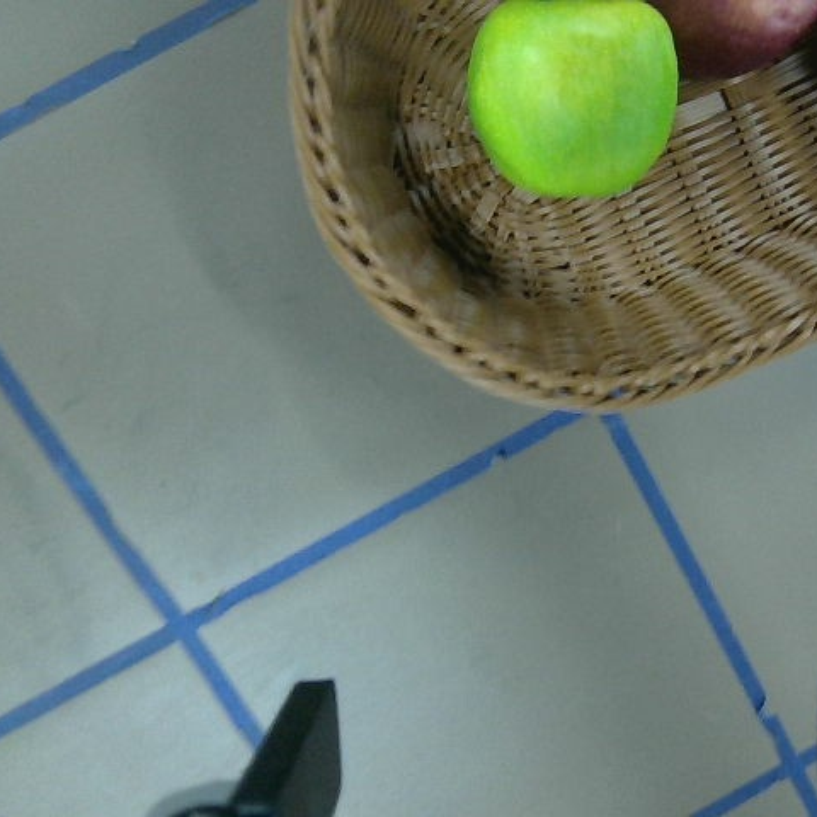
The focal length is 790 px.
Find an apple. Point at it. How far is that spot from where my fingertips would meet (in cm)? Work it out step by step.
Where the fingertips would meet: pixel (574, 693), depth ~ 16.0 cm
Apple: pixel (571, 77), depth ~ 25.2 cm
Forward = object depth - fingertip depth = 25.2 - 16.0 = 9.2 cm
Right of the fingertips ~ 0.6 cm
Down from the fingertips ~ -16.3 cm
Straight-line distance = sqrt(forward**2 + right**2 + down**2) = sqrt(9.2**2 + 0.6**2 + (-16.3)**2) = 18.7 cm
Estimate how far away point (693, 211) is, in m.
0.371
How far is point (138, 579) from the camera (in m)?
0.384
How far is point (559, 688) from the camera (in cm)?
41.8
